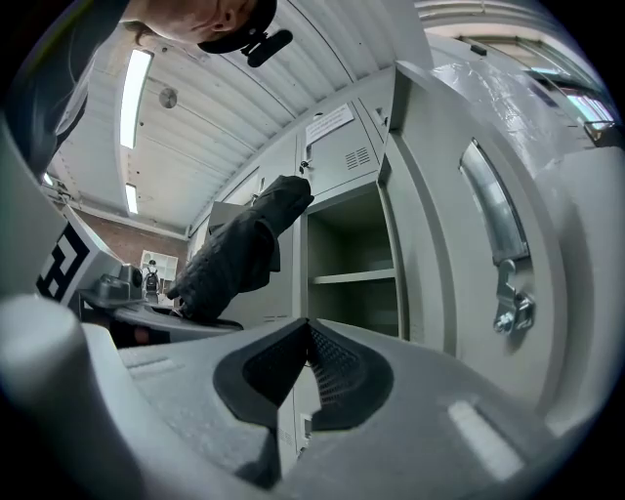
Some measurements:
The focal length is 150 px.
[request] Give me the range from the camera to the shelf seen at (356, 276). I need it in centimetres. Return JSON.
[reply] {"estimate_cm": 33.3}
[request] Let me know the depth of the spot at pixel (216, 164). I need it in centimetres. Return JSON.
[reply] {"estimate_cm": 176.2}
[request] Judge whether the spot at pixel (305, 196) lies more than 40 cm away from the camera. Return JSON.
[reply] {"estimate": false}
[request] Camera-to-spot at pixel (214, 178) range in centimetres? Return JSON.
[reply] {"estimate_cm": 199.7}
[request] Compute the depth of the spot at pixel (291, 116) in camera coordinates. I need it in centimetres. Return JSON.
[reply] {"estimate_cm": 129.5}
[request] How far does the camera sit from the spot at pixel (189, 204) in centimetres? Return JSON.
[reply] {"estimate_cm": 249.5}
